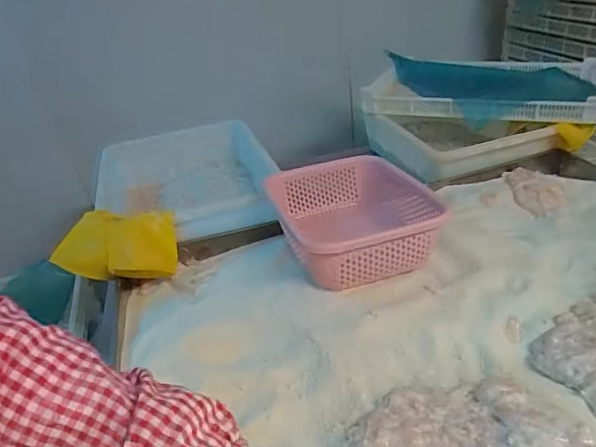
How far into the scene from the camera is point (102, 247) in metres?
0.76

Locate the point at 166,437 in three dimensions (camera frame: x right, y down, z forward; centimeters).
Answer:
(-8.6, 14.2, 31.1)

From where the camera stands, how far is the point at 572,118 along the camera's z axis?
102.1cm

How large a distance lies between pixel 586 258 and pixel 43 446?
750mm

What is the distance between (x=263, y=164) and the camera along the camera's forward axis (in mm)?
1086

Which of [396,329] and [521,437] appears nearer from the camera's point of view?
[521,437]

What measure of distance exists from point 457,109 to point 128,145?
74.1 centimetres

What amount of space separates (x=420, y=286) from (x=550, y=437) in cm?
27.9

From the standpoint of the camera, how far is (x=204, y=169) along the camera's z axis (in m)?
1.05

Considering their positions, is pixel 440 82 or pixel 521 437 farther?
pixel 440 82

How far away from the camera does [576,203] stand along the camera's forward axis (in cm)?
84.6

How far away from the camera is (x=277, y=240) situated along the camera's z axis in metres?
0.83

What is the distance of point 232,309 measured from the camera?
70.1 centimetres

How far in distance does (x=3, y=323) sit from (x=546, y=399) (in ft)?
1.66

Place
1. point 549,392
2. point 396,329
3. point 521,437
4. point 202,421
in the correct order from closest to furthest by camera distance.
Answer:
point 202,421 → point 521,437 → point 549,392 → point 396,329

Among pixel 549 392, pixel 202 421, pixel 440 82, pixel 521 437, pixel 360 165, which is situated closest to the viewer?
pixel 202 421

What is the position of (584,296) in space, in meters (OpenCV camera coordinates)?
(0.416, 0.106, 0.658)

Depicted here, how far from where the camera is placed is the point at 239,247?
2.811 ft

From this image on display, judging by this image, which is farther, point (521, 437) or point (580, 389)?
point (580, 389)

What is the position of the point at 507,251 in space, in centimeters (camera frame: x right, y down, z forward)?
(33.2, 4.5, 72.2)

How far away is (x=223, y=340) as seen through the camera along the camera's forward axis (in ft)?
2.18

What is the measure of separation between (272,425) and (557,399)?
12.90 inches

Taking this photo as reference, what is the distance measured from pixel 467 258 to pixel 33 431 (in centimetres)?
60.2
